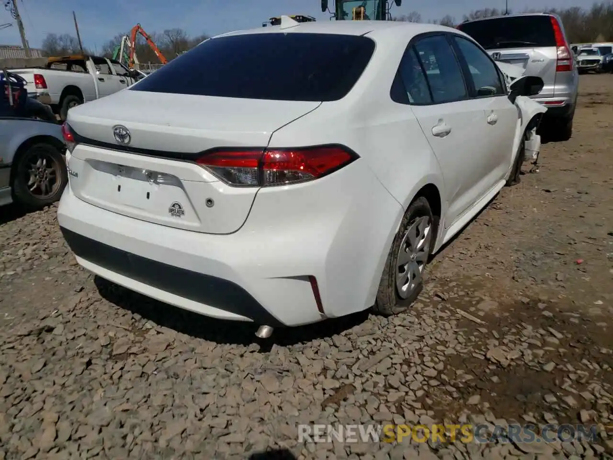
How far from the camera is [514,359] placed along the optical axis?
2484mm

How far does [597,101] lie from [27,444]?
16.0 meters

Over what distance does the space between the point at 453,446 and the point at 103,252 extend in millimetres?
1848

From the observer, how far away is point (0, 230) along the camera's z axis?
174 inches

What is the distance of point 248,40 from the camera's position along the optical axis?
295 centimetres

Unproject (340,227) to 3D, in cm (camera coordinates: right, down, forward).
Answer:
(15, -1, 211)

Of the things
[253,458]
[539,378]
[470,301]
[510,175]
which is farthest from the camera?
[510,175]

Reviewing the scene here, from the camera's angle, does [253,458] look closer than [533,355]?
Yes

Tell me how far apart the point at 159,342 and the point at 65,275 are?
4.09 feet

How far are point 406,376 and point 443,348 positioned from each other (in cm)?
32

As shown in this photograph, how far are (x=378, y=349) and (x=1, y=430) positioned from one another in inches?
70.6

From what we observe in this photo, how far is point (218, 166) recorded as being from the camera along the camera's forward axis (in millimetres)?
1977

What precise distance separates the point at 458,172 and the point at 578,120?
8745mm

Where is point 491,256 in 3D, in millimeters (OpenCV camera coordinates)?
(1407, 202, 3668)

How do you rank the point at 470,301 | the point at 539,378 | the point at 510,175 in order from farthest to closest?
1. the point at 510,175
2. the point at 470,301
3. the point at 539,378

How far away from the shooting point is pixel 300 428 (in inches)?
82.2

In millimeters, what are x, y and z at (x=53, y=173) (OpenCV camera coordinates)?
(-2641, -588, 5047)

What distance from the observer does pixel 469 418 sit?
83.5 inches

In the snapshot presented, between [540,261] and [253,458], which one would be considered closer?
[253,458]

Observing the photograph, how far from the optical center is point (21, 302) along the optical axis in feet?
10.3

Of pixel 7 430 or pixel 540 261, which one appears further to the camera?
pixel 540 261

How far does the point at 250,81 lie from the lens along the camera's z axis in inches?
97.4

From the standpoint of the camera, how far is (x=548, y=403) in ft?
7.19
